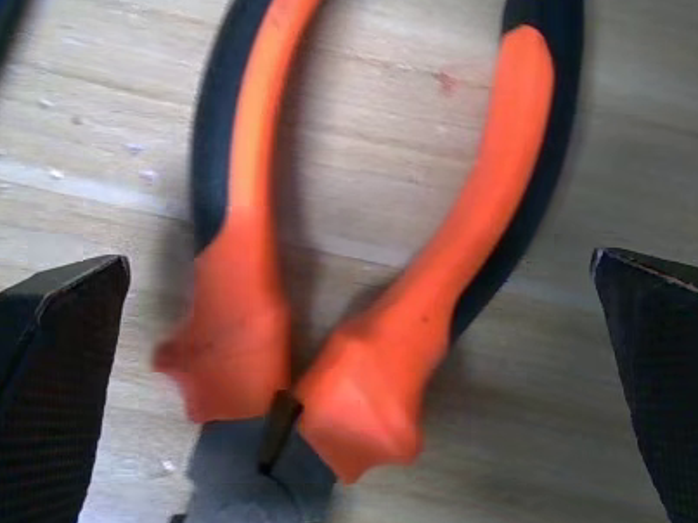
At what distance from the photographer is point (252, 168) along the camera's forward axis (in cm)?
10.7

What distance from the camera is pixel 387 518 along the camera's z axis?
0.378 ft

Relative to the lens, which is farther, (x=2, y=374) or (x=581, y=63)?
(x=581, y=63)

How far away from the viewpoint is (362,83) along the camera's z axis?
12.0 cm

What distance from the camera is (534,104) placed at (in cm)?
11.7

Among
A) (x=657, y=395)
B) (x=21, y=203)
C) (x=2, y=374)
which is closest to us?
(x=2, y=374)

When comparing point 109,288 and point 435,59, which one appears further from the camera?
point 435,59

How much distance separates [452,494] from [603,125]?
0.069 metres

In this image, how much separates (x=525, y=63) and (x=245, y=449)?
78 millimetres

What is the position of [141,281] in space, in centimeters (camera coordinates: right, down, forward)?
(-3.5, 0.3, 11.3)

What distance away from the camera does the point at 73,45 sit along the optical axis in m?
0.113

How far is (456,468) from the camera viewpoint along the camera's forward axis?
117 millimetres

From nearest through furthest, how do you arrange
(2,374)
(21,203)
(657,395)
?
(2,374), (657,395), (21,203)

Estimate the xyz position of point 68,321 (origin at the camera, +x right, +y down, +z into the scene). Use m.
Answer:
(-0.032, 0.007, 0.077)

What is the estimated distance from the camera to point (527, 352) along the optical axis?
0.120 meters

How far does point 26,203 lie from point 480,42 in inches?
3.30

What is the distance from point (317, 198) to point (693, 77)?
7.2 cm

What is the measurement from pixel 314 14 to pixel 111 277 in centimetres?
6.0

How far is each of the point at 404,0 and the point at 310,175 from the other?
36 mm

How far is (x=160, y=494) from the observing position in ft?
0.364

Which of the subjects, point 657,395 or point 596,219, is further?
point 596,219

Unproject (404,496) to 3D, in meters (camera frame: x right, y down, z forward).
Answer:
(0.009, 0.039, 0.116)

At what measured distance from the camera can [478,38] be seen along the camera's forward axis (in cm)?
12.4
